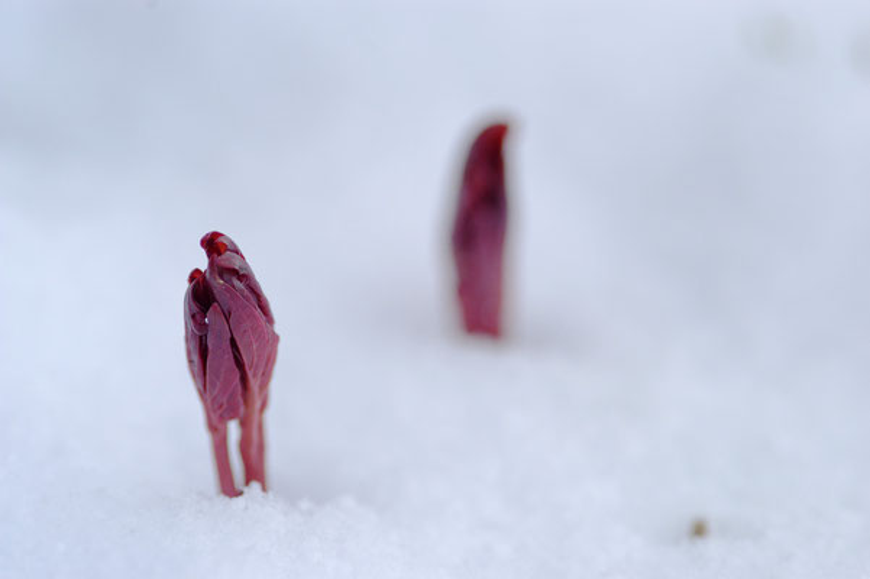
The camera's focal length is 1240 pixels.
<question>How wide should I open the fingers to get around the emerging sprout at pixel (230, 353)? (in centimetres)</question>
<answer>~2.2 cm</answer>
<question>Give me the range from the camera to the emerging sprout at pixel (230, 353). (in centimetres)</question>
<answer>~29.9 cm</answer>
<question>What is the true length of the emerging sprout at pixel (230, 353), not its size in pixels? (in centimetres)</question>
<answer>~6.3 cm</answer>
